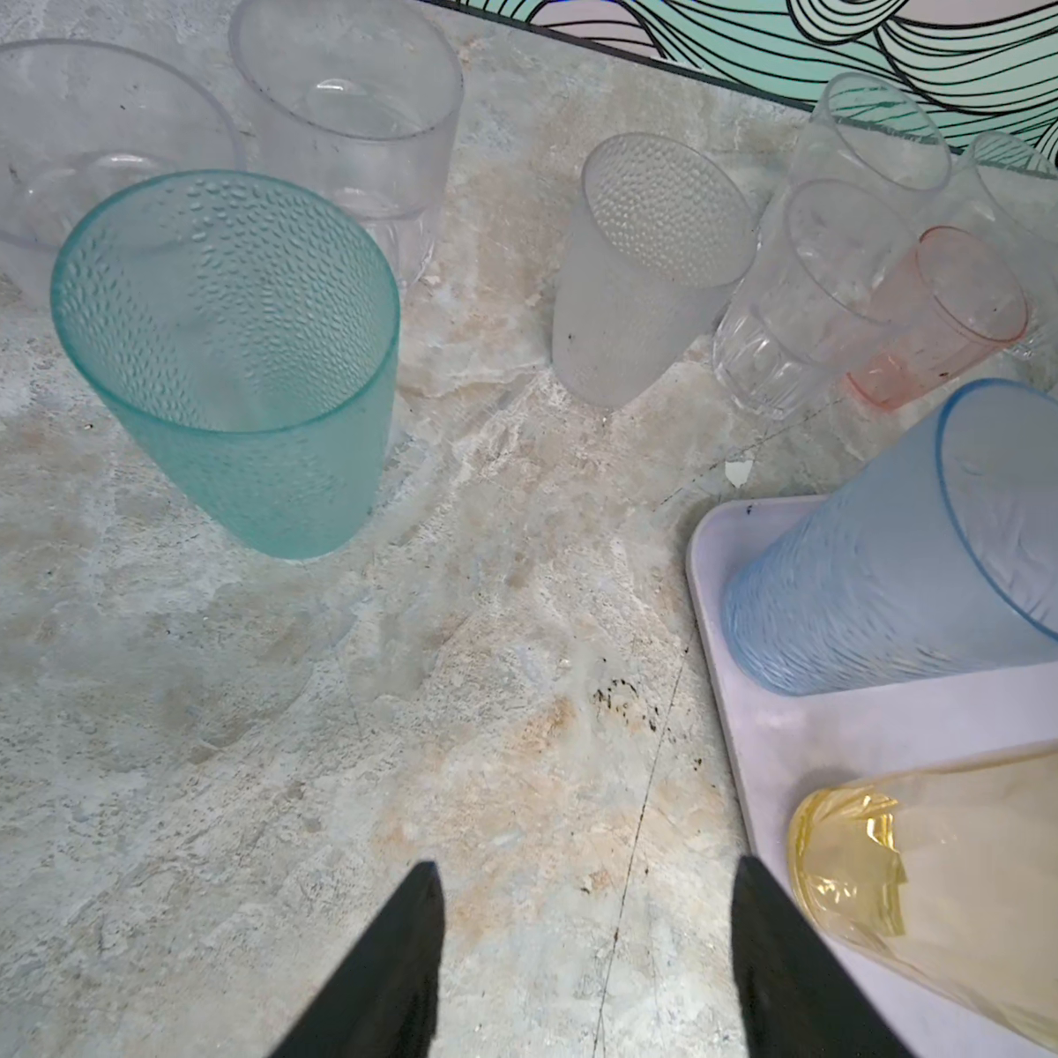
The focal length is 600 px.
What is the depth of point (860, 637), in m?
0.208
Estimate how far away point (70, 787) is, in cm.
20.0
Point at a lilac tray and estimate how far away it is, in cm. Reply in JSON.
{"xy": [803, 743], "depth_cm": 28.3}
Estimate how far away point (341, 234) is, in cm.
17.7
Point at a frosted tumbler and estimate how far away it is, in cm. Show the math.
Pixel: (920, 534)
Endpoints: (917, 424), (952, 673)
Apparent size = √((952 - 917)² + (673 - 424)²) = 251 px
Physical size ≈ 7.5 cm
Distance = focal length · physical size / apparent size = 600 · 7.5 / 251 = 17.9 cm
